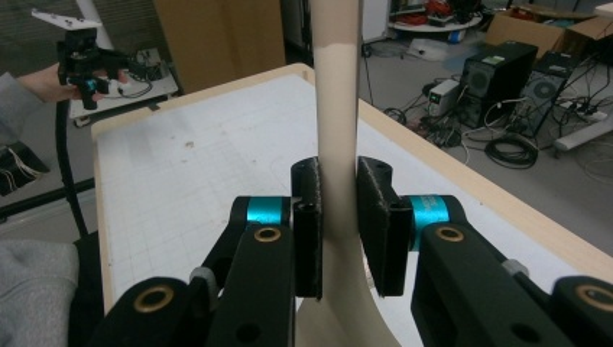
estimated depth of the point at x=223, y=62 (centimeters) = 208.0
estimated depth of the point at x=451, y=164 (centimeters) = 52.1
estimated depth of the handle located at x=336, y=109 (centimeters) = 9.7
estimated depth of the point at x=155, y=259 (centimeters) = 43.0
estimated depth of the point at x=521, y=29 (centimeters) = 212.6
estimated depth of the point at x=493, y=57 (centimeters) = 156.6
